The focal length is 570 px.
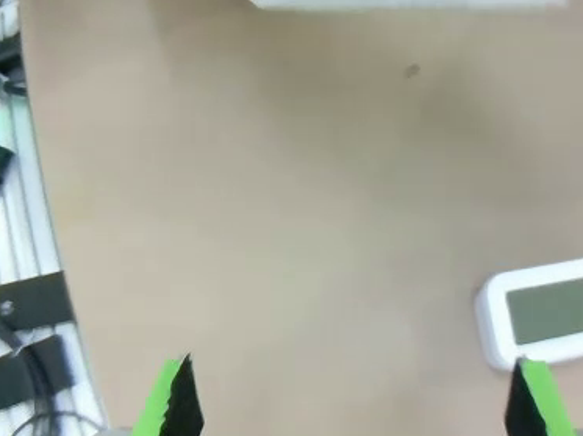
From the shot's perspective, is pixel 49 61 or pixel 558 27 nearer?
pixel 558 27

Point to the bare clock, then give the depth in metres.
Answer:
(569, 310), 0.374 metres

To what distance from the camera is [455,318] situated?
427mm

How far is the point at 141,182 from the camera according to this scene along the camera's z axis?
0.493 m

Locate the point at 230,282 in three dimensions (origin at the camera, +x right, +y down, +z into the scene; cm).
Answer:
(-5.0, 5.2, 45.6)

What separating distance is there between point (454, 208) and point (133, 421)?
316 millimetres

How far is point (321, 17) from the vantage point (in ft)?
1.742

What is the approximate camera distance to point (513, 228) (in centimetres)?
44.5

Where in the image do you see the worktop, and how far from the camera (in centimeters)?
(291,183), 47.7 centimeters

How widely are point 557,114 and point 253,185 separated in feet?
0.929

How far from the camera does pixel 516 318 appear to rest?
37.6 cm

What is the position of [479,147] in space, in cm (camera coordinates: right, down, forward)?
(16.3, -6.1, 47.1)

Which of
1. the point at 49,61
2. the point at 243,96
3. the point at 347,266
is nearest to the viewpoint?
the point at 347,266

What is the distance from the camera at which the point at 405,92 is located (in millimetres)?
495

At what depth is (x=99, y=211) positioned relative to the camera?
19.24 inches

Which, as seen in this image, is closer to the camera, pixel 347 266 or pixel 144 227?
pixel 347 266

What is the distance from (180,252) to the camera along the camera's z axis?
1.535ft

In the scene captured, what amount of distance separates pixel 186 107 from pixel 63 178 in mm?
135

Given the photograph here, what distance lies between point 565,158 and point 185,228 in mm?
338
